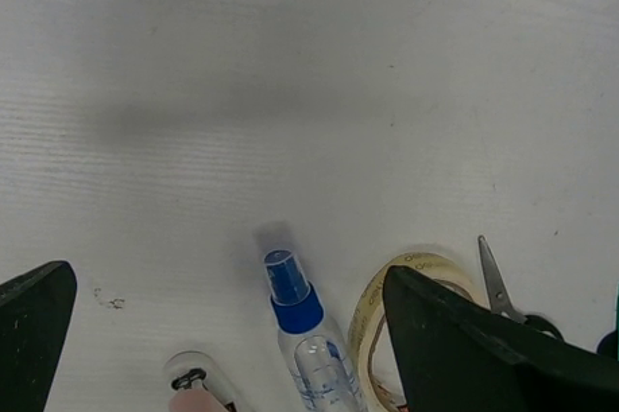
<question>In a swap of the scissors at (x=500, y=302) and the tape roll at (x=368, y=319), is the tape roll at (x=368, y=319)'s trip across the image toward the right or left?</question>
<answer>Right</answer>
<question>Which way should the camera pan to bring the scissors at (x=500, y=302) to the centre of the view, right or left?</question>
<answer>Right</answer>
